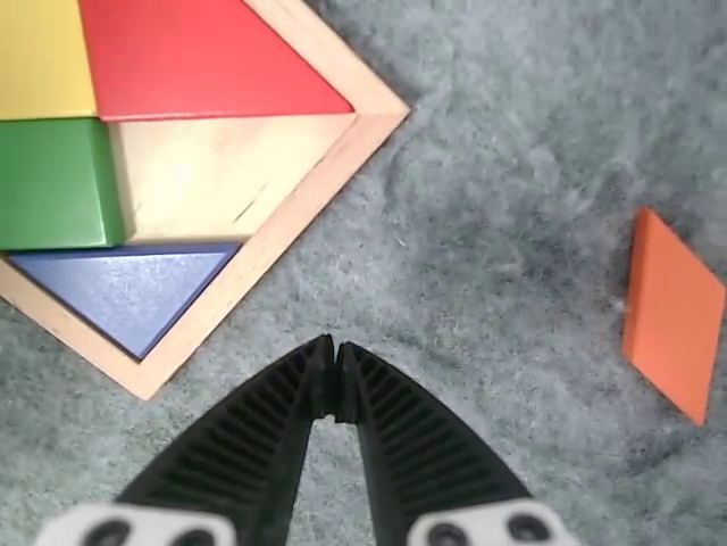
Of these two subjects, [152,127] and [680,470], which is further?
[680,470]

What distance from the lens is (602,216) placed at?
0.500 ft

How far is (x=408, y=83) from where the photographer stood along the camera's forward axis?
0.469ft

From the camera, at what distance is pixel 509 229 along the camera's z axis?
0.505 feet

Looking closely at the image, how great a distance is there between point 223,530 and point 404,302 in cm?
10.1

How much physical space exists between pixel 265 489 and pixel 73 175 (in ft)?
0.353

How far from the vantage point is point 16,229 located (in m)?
0.145

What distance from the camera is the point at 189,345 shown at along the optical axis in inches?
6.17

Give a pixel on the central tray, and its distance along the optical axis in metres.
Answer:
[281,226], 0.147 metres

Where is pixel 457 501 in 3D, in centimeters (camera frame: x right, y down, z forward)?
(1.3, 3.6, 8.1)

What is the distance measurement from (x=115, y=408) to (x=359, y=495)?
0.088m

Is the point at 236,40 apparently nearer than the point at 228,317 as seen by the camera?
Yes

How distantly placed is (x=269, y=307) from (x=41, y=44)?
93 millimetres

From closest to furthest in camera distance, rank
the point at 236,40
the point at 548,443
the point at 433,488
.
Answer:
the point at 433,488 → the point at 236,40 → the point at 548,443

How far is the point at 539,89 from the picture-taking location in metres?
0.143

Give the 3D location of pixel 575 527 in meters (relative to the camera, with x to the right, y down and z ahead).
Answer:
(0.071, 0.090, 0.183)

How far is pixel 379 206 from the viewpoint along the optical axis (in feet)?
0.501

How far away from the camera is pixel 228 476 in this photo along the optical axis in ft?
0.278
